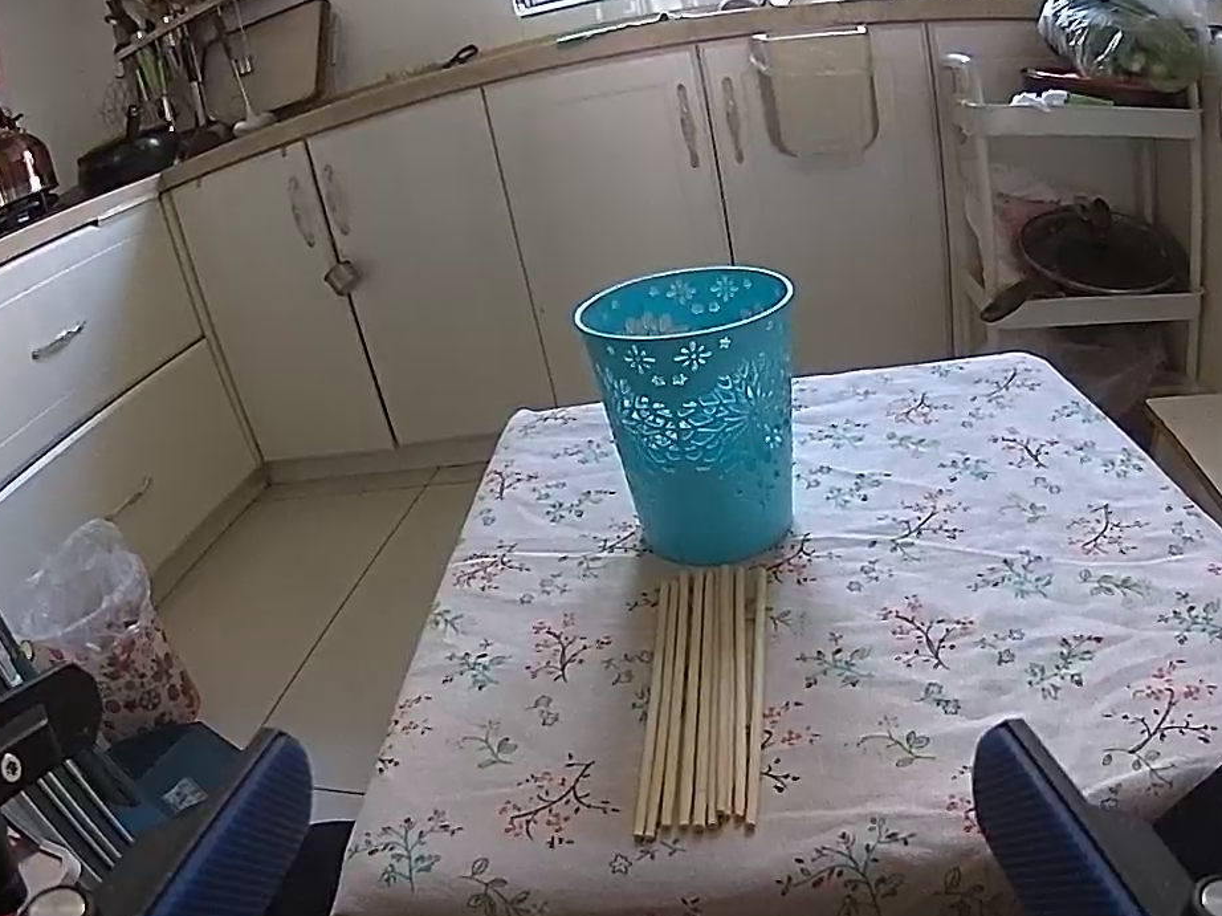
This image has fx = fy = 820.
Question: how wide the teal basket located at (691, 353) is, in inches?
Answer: About 4.2 inches, judging by the image.

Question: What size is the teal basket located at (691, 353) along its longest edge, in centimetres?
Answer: Somewhere around 19.7 centimetres.

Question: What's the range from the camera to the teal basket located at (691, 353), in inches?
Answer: That's 16.9 inches.

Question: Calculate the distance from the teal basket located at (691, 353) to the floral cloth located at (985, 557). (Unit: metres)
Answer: Approximately 0.217 metres.

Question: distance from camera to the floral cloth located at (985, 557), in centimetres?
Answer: 46.5 centimetres.

